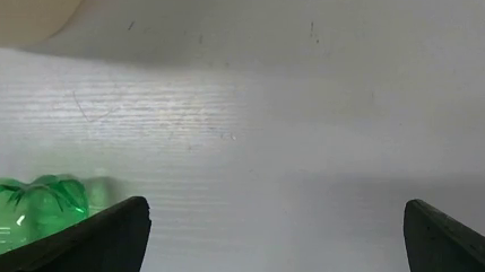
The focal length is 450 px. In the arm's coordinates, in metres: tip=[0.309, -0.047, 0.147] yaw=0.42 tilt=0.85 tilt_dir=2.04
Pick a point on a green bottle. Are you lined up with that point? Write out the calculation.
Green bottle: pixel (14, 213)
Spot straight below the gripper: (297, 177)
Error right in the picture ≈ -0.155 m
Error up in the picture ≈ -0.017 m
Picture right, in the arm's axes = (cos(yaw), sin(yaw)) = (cos(0.42), sin(0.42)) = (0.913, 0.408)
Picture up, in the arm's axes = (-sin(yaw), cos(yaw)) = (-0.408, 0.913)
Move = error right × picture right + error up × picture up = -0.155 × (0.913, 0.408) + (-0.017) × (-0.408, 0.913) = (-0.135, -0.079) m
Goal = tip + move = (0.309, -0.047) + (-0.135, -0.079) = (0.174, -0.126) m
Distance to move = √((-0.135)² + (-0.079)²) = 0.156 m
Lined up (within 0.02 m)? 0.156 ≥ 0.02, so no
